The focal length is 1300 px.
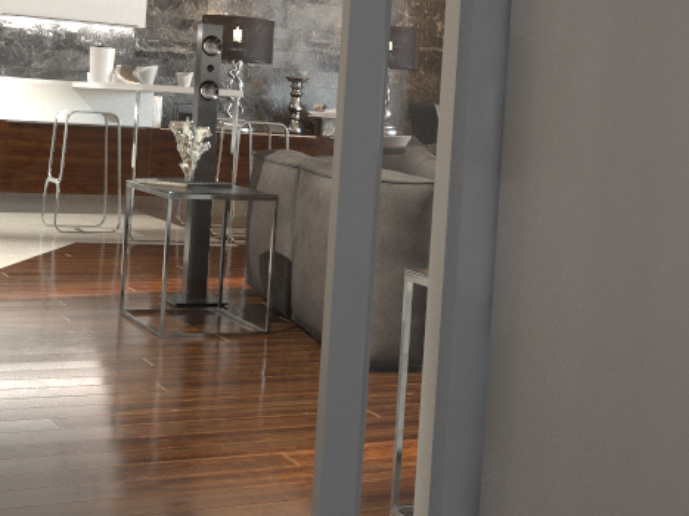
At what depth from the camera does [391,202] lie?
2.05 m

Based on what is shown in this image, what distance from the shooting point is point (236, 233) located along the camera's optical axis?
9.26 metres

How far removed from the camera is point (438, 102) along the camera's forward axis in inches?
81.3

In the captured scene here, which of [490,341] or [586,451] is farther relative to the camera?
[490,341]

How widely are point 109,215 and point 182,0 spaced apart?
2.04 meters

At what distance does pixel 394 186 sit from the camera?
205 centimetres

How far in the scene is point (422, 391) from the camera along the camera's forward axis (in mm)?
2120

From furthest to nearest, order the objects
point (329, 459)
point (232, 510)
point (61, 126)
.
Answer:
1. point (61, 126)
2. point (232, 510)
3. point (329, 459)

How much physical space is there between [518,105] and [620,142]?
1.22ft

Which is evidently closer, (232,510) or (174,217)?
(232,510)

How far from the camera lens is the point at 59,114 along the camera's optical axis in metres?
8.85

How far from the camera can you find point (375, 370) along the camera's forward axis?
2.08 meters

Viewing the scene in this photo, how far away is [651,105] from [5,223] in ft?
26.1

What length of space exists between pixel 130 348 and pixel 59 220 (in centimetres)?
480

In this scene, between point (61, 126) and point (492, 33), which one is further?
point (61, 126)

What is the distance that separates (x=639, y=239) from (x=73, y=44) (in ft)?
30.8

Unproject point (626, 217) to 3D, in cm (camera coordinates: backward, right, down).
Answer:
(-165, 36, -5)

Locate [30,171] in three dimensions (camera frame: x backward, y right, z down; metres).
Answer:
(-9.84, -2.32, -0.65)

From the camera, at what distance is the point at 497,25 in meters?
2.07

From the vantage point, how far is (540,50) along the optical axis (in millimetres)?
1939

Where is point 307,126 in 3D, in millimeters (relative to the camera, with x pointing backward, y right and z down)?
(-11467, -323, -1166)

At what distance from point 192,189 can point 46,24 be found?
222 inches

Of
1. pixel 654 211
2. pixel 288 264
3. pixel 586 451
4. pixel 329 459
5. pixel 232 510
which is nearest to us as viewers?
pixel 654 211
